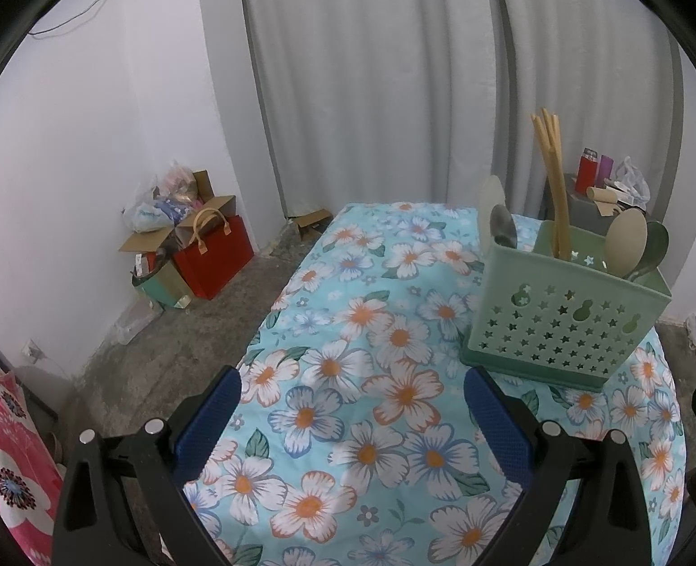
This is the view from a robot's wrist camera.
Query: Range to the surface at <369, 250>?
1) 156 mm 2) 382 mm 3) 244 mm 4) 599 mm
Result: 2
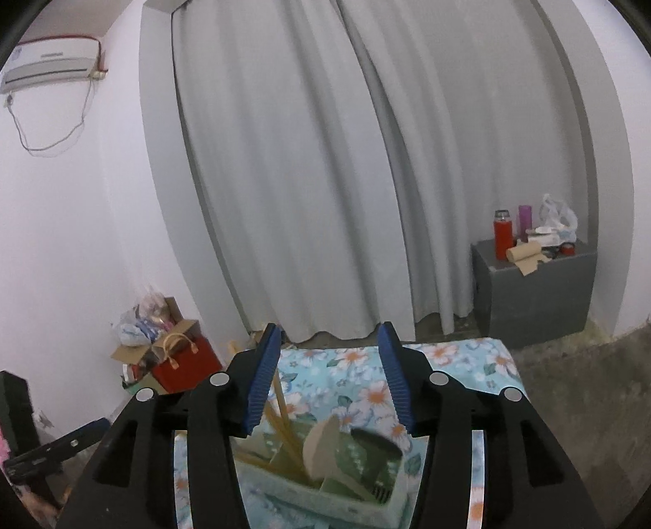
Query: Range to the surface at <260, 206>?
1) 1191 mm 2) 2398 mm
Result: 1
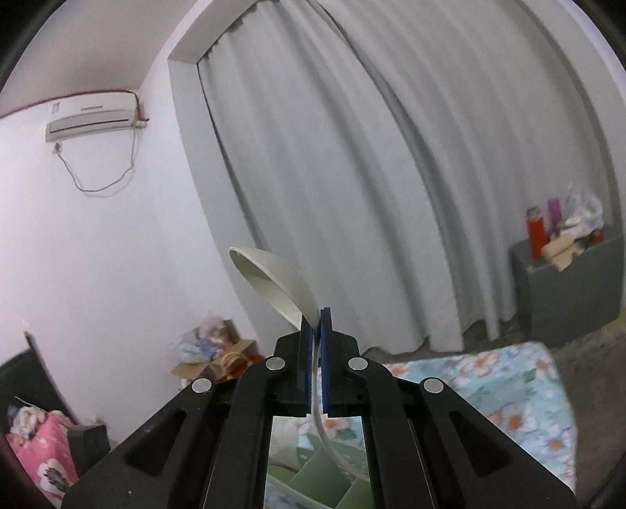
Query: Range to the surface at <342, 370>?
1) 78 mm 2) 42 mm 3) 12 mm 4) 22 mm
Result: 1
